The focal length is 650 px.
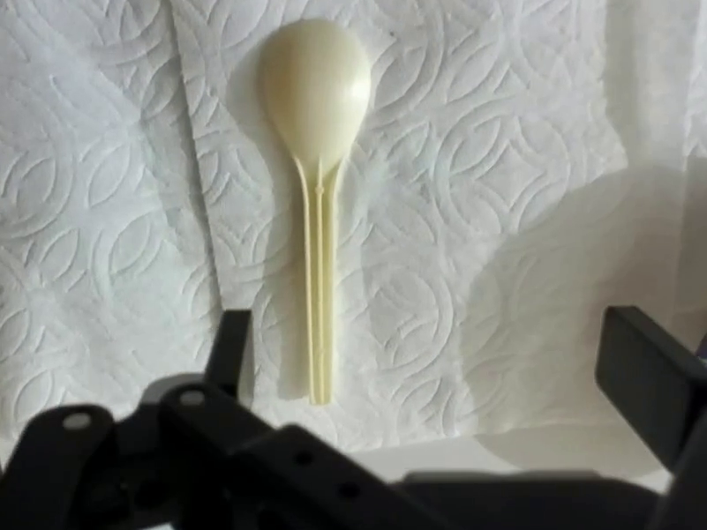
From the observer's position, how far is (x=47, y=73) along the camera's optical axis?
21.4 centimetres

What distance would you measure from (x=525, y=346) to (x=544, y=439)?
50 mm

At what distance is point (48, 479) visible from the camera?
92 mm

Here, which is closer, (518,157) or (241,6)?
(241,6)

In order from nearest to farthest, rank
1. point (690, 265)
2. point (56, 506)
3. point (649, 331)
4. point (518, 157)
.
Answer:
point (56, 506)
point (649, 331)
point (518, 157)
point (690, 265)

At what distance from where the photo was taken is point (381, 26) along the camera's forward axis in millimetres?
223

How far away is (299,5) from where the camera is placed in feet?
0.710

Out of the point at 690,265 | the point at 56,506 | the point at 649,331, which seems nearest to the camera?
the point at 56,506

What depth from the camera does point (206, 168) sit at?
0.231 m

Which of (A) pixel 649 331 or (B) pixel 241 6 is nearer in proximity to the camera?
(A) pixel 649 331

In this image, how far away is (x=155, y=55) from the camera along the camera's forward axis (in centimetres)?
21.7

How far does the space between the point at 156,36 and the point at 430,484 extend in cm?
18.0

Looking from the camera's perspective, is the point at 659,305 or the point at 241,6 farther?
the point at 659,305

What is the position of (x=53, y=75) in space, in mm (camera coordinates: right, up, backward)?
(-103, 65, -215)

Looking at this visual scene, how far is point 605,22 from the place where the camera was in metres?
0.233

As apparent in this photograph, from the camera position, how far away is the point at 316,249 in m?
0.245

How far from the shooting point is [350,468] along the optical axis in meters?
0.091

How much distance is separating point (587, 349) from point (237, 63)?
182 millimetres

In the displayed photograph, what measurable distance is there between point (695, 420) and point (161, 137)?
0.182m

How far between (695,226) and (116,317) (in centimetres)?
23.0

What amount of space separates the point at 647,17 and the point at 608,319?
0.131 meters

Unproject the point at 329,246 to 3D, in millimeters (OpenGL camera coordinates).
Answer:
(-9, 7, -246)

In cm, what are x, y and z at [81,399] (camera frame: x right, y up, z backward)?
(-11.0, -5.4, -25.5)
